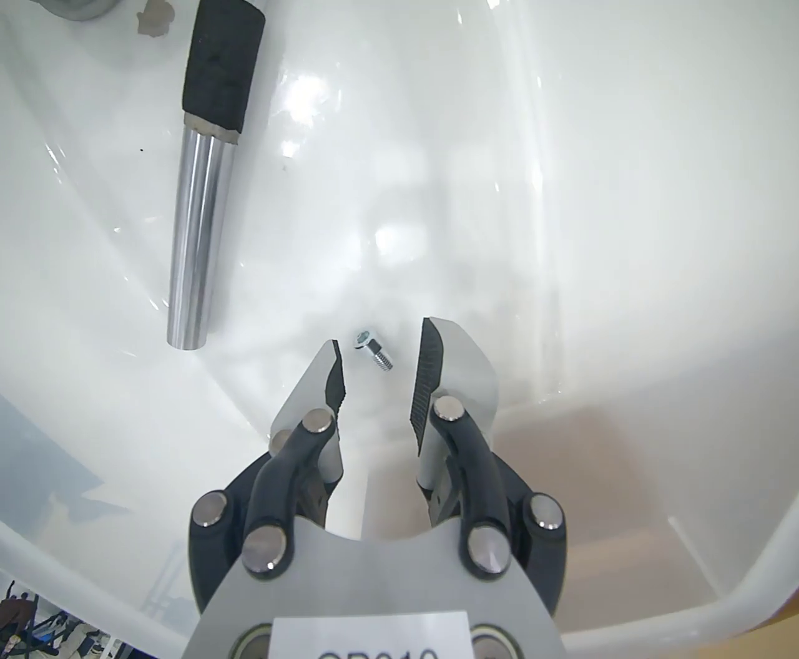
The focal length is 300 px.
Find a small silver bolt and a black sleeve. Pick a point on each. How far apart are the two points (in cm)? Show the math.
Small silver bolt: pixel (371, 347), depth ≈ 14.7 cm
Black sleeve: pixel (221, 68), depth ≈ 8.7 cm
Offset in the image plane ≈ 10.1 cm
Depth offset = 14.7 − 8.7 = 6.0 cm
Straight-line distance = √(offset in the image plane² + depth offset²) = √(10.1² + 6.0²) = 11.7 cm
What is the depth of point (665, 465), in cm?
11.4
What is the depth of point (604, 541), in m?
0.105
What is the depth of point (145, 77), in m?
0.099
